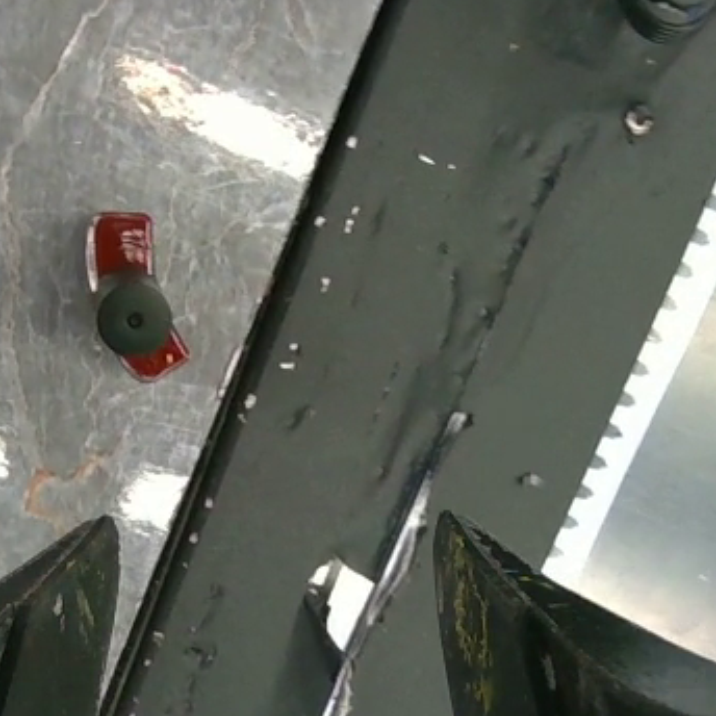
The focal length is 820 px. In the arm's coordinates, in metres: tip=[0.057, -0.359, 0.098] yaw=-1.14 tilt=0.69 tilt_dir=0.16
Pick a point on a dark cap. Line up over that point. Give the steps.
Dark cap: pixel (132, 319)
Going straight down, the gripper lands at: (212, 435)
Gap right in the picture ≈ -0.023 m
Gap up in the picture ≈ 0.039 m
Picture right, in the arm's axes = (cos(yaw), sin(yaw)) = (cos(-1.14), sin(-1.14)) = (0.418, -0.909)
Picture up, in the arm's axes = (-sin(yaw), cos(yaw)) = (0.909, 0.418)
Move = gap right · picture right + gap up · picture up = -0.023 · (0.418, -0.909) + 0.039 · (0.909, 0.418) = (0.026, 0.037) m
Target = tip + move = (0.057, -0.359) + (0.026, 0.037) = (0.083, -0.322) m
Length of the move = √(0.026² + 0.037²) = 0.045 m
Lined up to begin with (within 0.02 m)? 0.045 ≥ 0.02, so no
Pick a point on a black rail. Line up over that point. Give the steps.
Black rail: pixel (481, 309)
Going straight down, the gripper lands at: (212, 435)
Gap right in the picture ≈ 0.081 m
Gap up in the picture ≈ 0.034 m
Picture right, in the arm's axes = (cos(yaw), sin(yaw)) = (cos(-1.14), sin(-1.14)) = (0.418, -0.909)
Picture up, in the arm's axes = (-sin(yaw), cos(yaw)) = (0.909, 0.418)
Move = gap right · picture right + gap up · picture up = 0.081 · (0.418, -0.909) + 0.034 · (0.909, 0.418) = (0.065, -0.059) m
Target = tip + move = (0.057, -0.359) + (0.065, -0.059) = (0.122, -0.418) m
Length of the move = √(0.065² + (-0.059)²) = 0.088 m
Lined up to begin with (within 0.02 m)? 0.088 ≥ 0.02, so no
